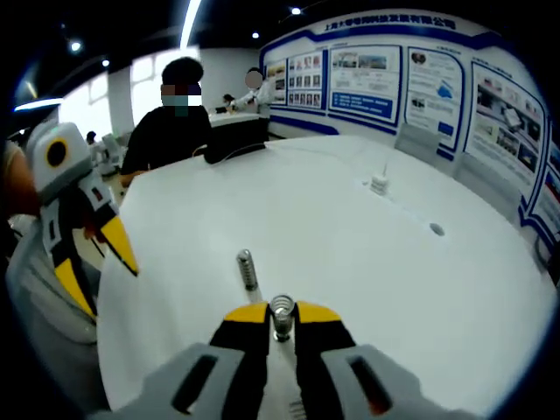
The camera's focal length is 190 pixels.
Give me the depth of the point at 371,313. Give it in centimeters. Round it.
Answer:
17
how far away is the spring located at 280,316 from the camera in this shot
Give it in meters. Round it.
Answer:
0.11
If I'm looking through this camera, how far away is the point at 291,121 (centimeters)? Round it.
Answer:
332
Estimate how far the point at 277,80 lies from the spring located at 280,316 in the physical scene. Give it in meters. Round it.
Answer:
4.22
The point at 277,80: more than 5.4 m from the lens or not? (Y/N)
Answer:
N.
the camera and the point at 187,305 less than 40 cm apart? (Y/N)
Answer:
Y.
